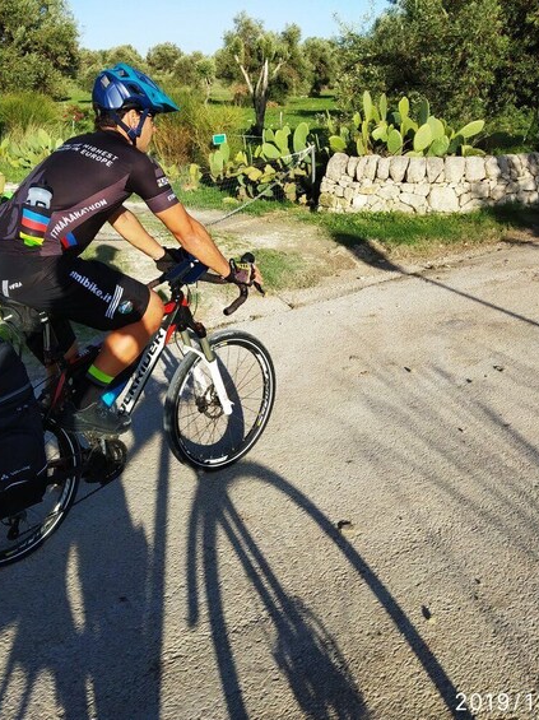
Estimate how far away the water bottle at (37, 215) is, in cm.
310.2
